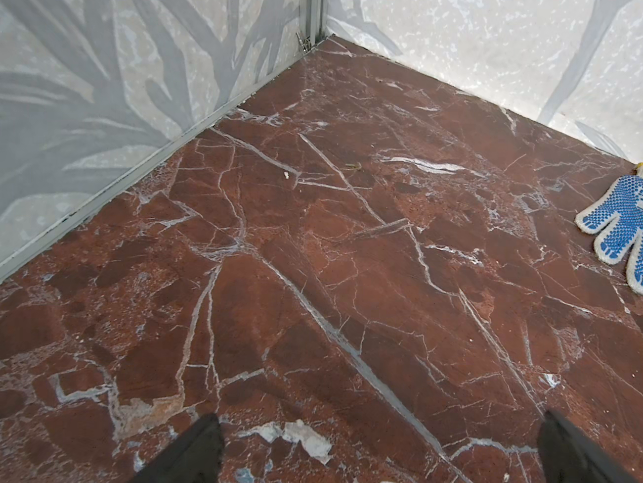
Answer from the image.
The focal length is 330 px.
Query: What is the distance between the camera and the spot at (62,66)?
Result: 29.9 centimetres.
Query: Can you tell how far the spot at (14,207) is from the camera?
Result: 31.3 centimetres.
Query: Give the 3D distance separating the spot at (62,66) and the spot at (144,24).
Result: 8.1 centimetres.
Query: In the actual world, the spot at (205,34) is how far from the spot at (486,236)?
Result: 37.2 centimetres.
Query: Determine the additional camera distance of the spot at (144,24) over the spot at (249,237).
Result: 5.1 centimetres.
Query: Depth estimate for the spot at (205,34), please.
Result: 40.2 centimetres.
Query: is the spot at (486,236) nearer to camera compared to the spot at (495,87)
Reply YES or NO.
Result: YES.
